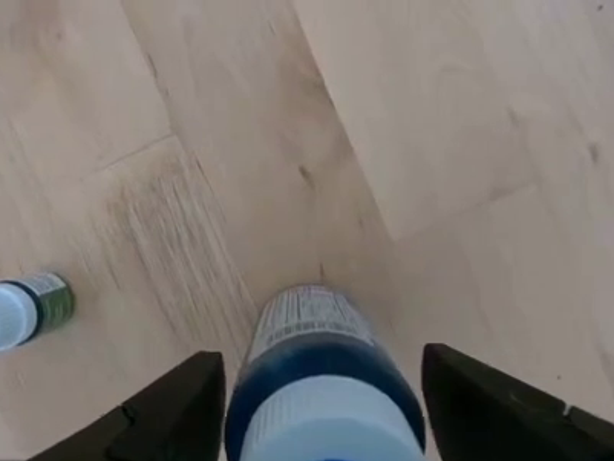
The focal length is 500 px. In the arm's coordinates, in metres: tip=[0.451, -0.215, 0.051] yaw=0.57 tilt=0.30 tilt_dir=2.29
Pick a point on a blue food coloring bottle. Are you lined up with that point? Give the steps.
Blue food coloring bottle: pixel (320, 402)
Where the gripper would land: (322, 361)
Gap right in the picture ~ -0.003 m
Gap up in the picture ~ 0.003 m
Picture right, in the arm's axes = (cos(yaw), sin(yaw)) = (cos(0.57), sin(0.57)) = (0.842, 0.540)
Picture up, in the arm's axes = (-sin(yaw), cos(yaw)) = (-0.540, 0.842)
Move = gap right * picture right + gap up * picture up = -0.003 * (0.842, 0.540) + 0.003 * (-0.540, 0.842) = (-0.004, 0.001) m
Goal = tip + move = (0.451, -0.215) + (-0.004, 0.001) = (0.447, -0.214) m
Distance to move = sqrt((-0.004)**2 + 0.001**2) = 0.004 m
Lined up (within 0.02 m)? 0.004 < 0.02, so yes
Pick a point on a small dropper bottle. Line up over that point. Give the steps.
Small dropper bottle: pixel (5, 313)
Where the gripper would land: (322, 361)
Gap right in the picture ~ -0.082 m
Gap up in the picture ~ 0.007 m
Picture right, in the arm's axes = (cos(yaw), sin(yaw)) = (cos(0.57), sin(0.57)) = (0.842, 0.540)
Picture up, in the arm's axes = (-sin(yaw), cos(yaw)) = (-0.540, 0.842)
Move = gap right * picture right + gap up * picture up = -0.082 * (0.842, 0.540) + 0.007 * (-0.540, 0.842) = (-0.073, -0.038) m
Goal = tip + move = (0.451, -0.215) + (-0.073, -0.038) = (0.378, -0.253) m
Distance to move = sqrt((-0.073)**2 + (-0.038)**2) = 0.082 m
Already lined up (within 0.02 m)? 0.082 >= 0.02, so no
